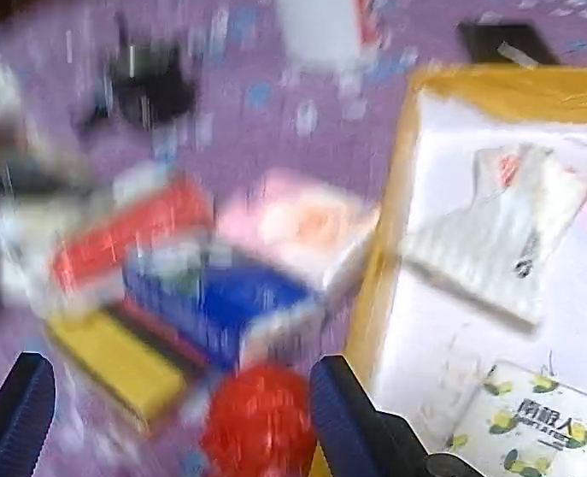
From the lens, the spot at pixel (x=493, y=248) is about 20.6 cm away.
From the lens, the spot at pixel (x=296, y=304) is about 21.1 cm away.
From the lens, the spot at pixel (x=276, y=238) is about 24.2 cm away.
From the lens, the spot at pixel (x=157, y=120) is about 37.8 cm away.
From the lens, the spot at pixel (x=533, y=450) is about 14.4 cm away.
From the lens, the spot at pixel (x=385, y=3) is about 53.4 cm away.
